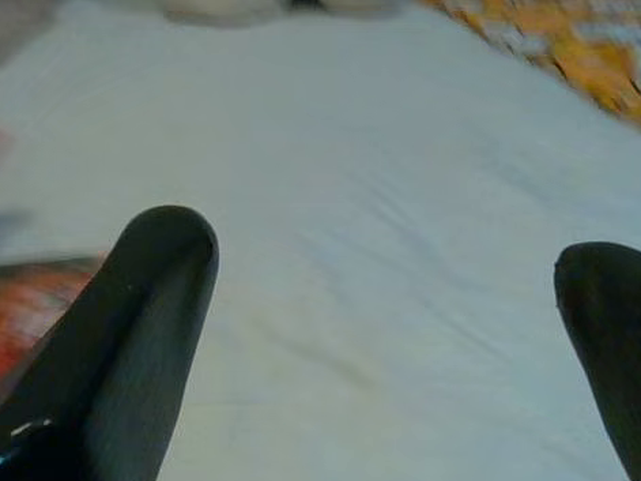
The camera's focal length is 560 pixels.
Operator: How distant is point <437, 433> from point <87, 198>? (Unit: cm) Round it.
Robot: 36 centimetres
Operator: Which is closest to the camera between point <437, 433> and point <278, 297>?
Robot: point <437, 433>
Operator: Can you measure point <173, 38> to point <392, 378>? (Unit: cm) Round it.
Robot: 77 centimetres
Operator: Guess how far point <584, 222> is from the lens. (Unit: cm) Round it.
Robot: 47 centimetres
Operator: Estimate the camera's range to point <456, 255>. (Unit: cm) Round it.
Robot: 43 centimetres
